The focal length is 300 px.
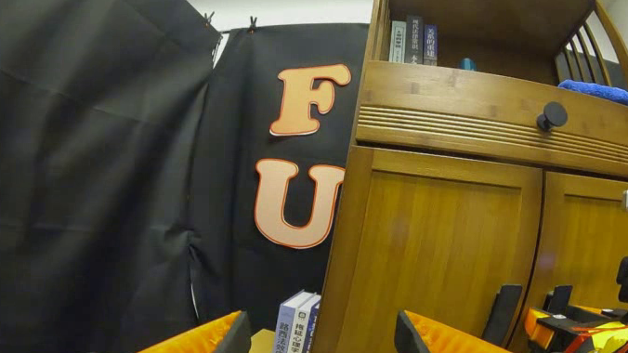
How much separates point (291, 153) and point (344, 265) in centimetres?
66.8

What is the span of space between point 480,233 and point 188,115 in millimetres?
1013

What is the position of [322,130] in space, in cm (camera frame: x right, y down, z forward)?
(2.9, -17.2, 96.9)

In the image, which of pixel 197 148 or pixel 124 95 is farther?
pixel 197 148

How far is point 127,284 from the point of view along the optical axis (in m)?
0.743

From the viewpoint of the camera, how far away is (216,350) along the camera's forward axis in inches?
4.03

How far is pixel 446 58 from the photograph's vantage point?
749 mm

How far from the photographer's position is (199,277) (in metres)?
0.971

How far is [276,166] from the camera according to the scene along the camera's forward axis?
999 millimetres

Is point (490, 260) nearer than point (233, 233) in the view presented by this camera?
Yes

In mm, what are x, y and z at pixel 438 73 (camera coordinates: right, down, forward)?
(186, -176, 396)

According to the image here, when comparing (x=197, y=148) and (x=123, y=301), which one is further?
(x=197, y=148)

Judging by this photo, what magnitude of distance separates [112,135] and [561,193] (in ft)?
3.343

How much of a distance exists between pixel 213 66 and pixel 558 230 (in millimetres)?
1291

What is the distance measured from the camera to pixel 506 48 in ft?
2.343

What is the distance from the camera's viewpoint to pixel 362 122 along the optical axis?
408mm

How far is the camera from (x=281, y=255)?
0.965 meters

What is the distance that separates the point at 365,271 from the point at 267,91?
89.6 cm

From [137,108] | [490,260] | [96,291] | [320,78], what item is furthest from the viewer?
[320,78]

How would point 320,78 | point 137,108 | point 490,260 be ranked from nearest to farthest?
point 490,260 < point 137,108 < point 320,78

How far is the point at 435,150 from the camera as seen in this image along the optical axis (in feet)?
1.240

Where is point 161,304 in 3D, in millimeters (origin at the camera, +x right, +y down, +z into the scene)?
(-519, 490, 825)

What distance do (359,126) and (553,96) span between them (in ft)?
1.047
